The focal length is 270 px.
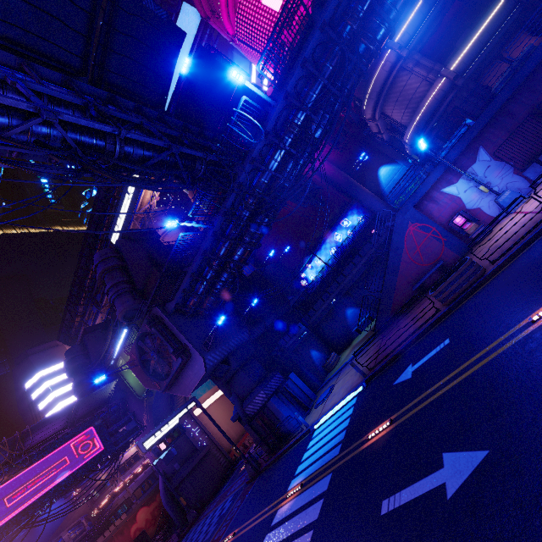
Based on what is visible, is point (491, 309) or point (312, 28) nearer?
point (491, 309)

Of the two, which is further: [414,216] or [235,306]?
[235,306]

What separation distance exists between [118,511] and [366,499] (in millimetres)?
55559

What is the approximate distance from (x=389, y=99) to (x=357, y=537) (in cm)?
2785

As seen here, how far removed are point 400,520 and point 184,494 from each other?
34.4 meters

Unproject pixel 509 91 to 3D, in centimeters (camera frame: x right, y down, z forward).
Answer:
(1258, -949, 1430)

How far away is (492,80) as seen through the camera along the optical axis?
19.2 m

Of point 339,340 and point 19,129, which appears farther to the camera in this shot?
point 339,340

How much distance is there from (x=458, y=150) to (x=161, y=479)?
4263cm

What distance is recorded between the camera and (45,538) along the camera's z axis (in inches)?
1667

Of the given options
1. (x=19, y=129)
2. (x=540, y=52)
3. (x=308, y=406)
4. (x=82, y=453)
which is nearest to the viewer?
(x=19, y=129)

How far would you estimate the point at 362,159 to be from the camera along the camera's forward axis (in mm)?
35875

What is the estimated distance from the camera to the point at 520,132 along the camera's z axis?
14594 millimetres

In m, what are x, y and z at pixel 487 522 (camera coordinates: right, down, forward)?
(3.35, 3.90, 4.19)

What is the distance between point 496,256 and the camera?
11.8 meters

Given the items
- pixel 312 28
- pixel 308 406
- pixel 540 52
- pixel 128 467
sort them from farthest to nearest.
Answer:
1. pixel 128 467
2. pixel 308 406
3. pixel 540 52
4. pixel 312 28

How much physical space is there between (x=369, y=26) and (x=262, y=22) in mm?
16488

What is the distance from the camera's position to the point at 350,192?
31.5 metres

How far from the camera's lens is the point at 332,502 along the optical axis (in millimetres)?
8391

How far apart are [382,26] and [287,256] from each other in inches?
1033

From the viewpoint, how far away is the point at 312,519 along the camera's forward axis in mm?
8609

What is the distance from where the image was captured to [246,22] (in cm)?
2512

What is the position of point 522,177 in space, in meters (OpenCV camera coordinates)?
(13.82, -5.13, 14.87)
